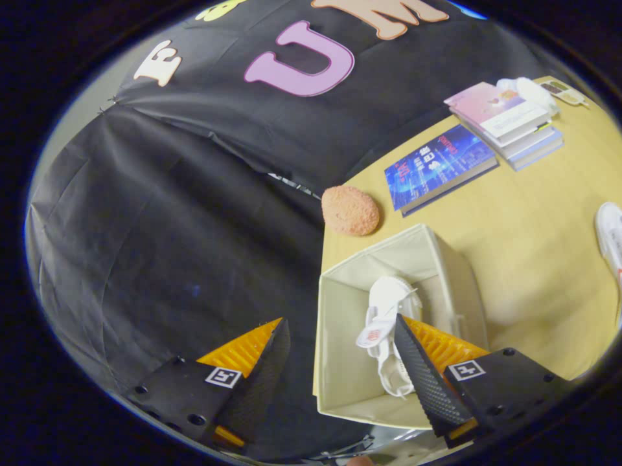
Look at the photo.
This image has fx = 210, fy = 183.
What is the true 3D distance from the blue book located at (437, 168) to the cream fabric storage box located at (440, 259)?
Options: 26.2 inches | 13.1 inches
13.1 inches
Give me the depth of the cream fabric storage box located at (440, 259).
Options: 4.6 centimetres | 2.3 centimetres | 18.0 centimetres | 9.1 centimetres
18.0 centimetres
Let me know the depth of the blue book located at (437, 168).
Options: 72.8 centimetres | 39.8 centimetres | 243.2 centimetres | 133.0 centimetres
39.8 centimetres
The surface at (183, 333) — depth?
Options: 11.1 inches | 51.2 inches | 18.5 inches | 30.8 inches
18.5 inches
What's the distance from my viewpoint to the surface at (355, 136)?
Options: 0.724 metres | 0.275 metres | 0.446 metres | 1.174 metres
0.724 metres
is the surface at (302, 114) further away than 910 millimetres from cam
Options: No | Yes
No
